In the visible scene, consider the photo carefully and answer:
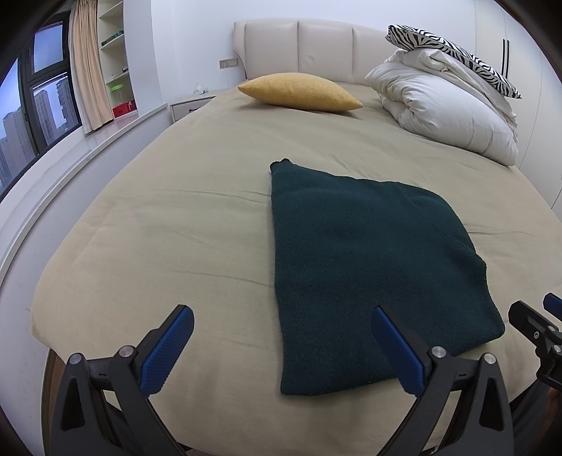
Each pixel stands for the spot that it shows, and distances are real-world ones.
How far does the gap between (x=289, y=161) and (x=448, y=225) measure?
0.250m

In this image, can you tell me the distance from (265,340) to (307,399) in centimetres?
5.8

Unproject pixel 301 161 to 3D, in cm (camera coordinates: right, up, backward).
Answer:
(3.6, 13.9, -35.2)

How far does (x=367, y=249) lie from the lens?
0.199m

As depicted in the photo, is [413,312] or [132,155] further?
[132,155]

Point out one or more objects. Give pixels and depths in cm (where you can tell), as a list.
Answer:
- black-and-white zebra-striped pillow (453, 53)
- dark-framed window (39, 102)
- tan cotton sheet (176, 218): 25.9 cm
- cream padded leather headboard (299, 49)
- folded off-white quilted duvet (446, 109)
- mustard-yellow woven cushion (299, 92): 59.1 cm

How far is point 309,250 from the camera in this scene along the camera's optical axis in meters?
0.204

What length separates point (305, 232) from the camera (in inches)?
8.69

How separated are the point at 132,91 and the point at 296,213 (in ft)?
8.148

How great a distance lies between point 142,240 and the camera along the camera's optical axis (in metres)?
0.234

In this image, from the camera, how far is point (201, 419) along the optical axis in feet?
0.366

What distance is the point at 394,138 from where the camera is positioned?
48.5 cm

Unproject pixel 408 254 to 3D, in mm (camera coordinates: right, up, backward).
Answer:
(129, -12, -193)

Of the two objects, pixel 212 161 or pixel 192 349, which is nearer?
pixel 192 349

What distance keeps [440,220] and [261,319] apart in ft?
0.790

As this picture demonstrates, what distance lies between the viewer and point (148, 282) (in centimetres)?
19.2

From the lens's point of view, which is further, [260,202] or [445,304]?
[260,202]

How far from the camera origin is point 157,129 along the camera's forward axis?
1.490 meters
